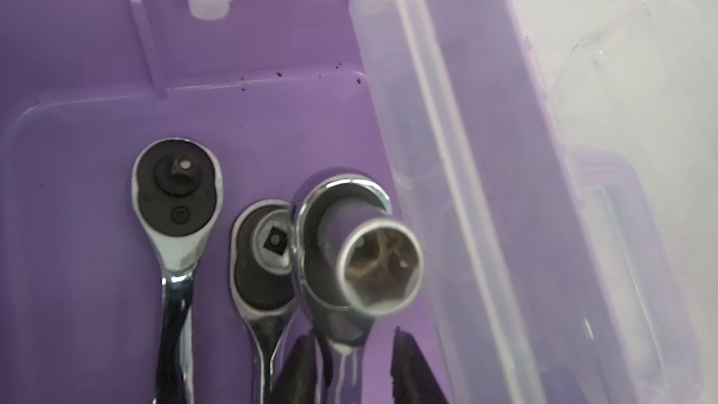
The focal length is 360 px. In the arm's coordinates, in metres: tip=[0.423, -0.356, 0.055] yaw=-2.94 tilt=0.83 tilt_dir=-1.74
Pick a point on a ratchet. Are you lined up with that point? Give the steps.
Ratchet: at (343, 340)
Where the gripper would land, going straight down: (353, 360)
Offset right in the image ≈ -0.005 m
Offset up in the image ≈ 0.005 m
Image right, in the arm's axes = (cos(yaw), sin(yaw)) = (cos(-2.94), sin(-2.94)) = (-0.980, -0.200)
Image up, in the arm's axes = (-sin(yaw), cos(yaw)) = (0.200, -0.980)
Move = offset right × image right + offset up × image up = -0.005 × (-0.980, -0.200) + 0.005 × (0.200, -0.980) = (0.006, -0.004) m
Target = tip + move = (0.423, -0.356) + (0.006, -0.004) = (0.429, -0.360) m
Length of the move = √(0.006² + (-0.004)²) = 0.007 m
Lined up (within 0.02 m)? 0.007 < 0.02, so yes
